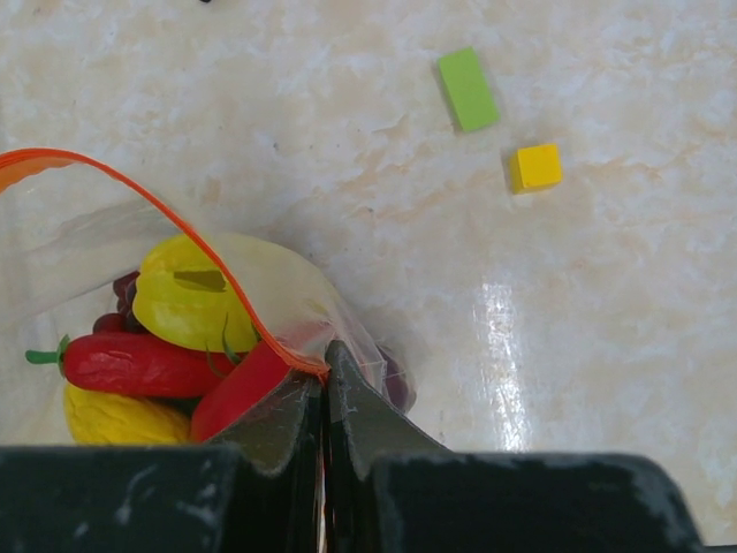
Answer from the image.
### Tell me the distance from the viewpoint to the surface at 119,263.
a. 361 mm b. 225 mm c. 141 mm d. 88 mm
a

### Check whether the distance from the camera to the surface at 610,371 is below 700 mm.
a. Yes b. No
a

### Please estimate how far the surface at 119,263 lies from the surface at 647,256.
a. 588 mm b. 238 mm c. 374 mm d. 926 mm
c

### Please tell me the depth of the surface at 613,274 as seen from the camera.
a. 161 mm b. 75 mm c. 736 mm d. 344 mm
d

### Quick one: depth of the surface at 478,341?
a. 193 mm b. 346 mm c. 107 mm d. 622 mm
b

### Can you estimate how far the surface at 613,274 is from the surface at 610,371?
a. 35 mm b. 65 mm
b

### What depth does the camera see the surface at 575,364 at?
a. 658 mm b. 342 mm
b

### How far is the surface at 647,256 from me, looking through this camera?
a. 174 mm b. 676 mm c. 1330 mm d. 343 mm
d

